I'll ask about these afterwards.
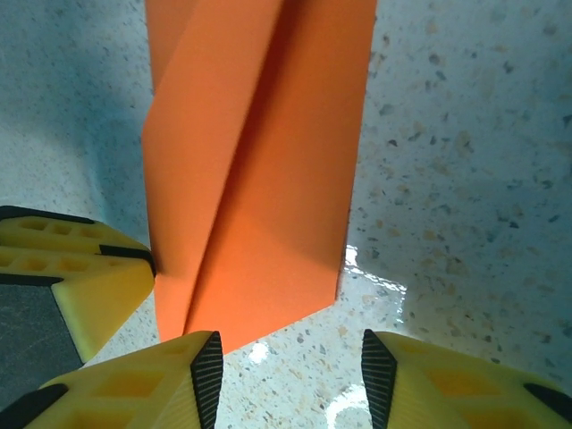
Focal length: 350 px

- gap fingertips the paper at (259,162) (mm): 59
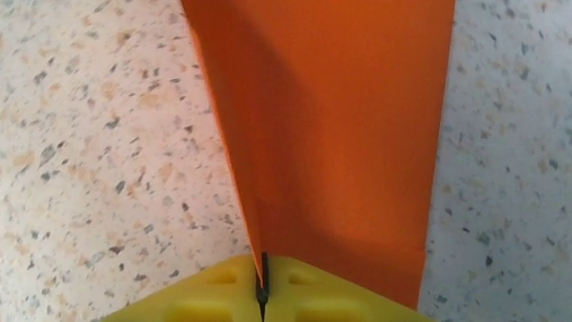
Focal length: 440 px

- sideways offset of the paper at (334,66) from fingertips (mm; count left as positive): -20
